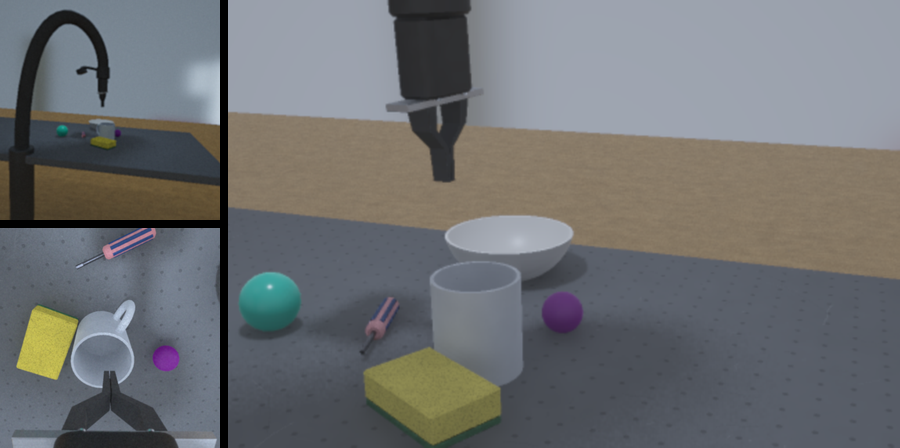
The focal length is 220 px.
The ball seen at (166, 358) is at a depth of 32.1 cm.
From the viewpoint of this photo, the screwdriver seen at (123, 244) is 27.4 cm away.
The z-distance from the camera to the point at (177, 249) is 29.7 cm.
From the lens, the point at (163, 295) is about 32.1 cm away.
